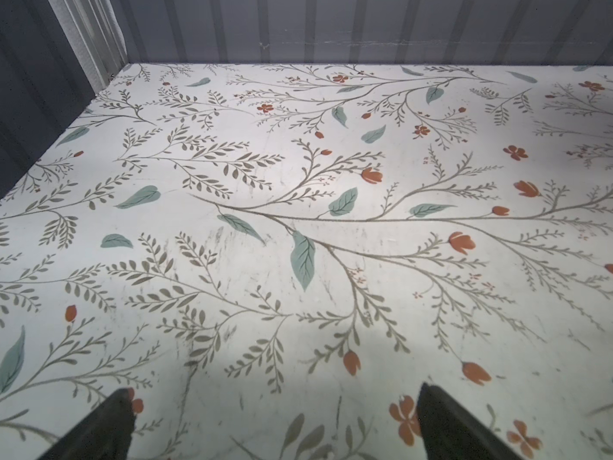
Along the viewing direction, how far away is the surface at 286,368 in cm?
14.0
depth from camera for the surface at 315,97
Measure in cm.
29.6
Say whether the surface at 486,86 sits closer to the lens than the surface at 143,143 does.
no
